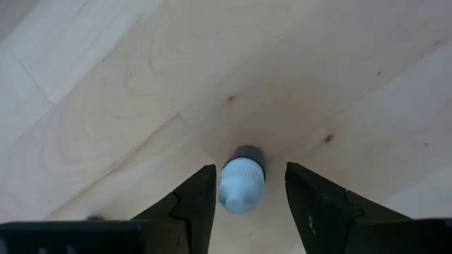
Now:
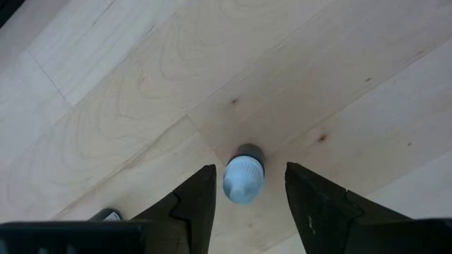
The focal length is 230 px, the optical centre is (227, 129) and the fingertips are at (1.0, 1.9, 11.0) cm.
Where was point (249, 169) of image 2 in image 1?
[247, 173]
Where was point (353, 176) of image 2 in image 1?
[361, 182]
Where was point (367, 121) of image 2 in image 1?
[377, 121]
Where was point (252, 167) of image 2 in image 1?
[251, 171]
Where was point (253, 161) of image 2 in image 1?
[253, 164]
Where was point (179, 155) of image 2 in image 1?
[171, 157]
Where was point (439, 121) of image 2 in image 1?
out of view
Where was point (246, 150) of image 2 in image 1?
[245, 152]
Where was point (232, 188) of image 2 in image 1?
[228, 196]
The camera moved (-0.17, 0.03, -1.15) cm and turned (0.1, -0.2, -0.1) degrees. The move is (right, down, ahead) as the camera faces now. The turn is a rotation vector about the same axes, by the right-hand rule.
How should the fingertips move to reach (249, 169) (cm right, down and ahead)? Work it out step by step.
In image 1: (247, 173)
Lens distortion: small
Without the rotation = (247, 173) rotated by (-0.1, 0.2, 0.1) degrees = (248, 173)
Parallax in y = 173 - 169 = 4 px, too small to triangulate
Depth by eye ~ 9.8 cm
Right of the camera = (x - centre x) * depth / focal length = (249 - 227) * 9.8 / 230 = 0.9 cm
Down from the camera = (y - centre y) * depth / focal length = (169 - 129) * 9.8 / 230 = 1.7 cm
Offset = (right, down, depth) - fingertips = (0.9, 1.7, 9.8) - (1.0, 1.9, 11.0) = (-0.1, -0.2, -1.2) cm
Between the fingers? yes
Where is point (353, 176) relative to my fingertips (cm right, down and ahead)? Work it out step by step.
In image 1: (361, 182)
Lens distortion: small
Without the rotation = (361, 182) rotated by (-0.1, 0.2, 0.1) degrees = (362, 183)
Parallax in x = 362 - 353 = 9 px, too small to triangulate
Depth by eye ~ 12.1 cm
Right of the camera = (x - centre x) * depth / focal length = (353 - 227) * 12.1 / 230 = 6.6 cm
Down from the camera = (y - centre y) * depth / focal length = (176 - 129) * 12.1 / 230 = 2.5 cm
Offset = (right, down, depth) - fingertips = (6.6, 2.5, 12.1) - (1.0, 1.9, 11.0) = (5.6, 0.6, 1.1) cm
Between the fingers? no
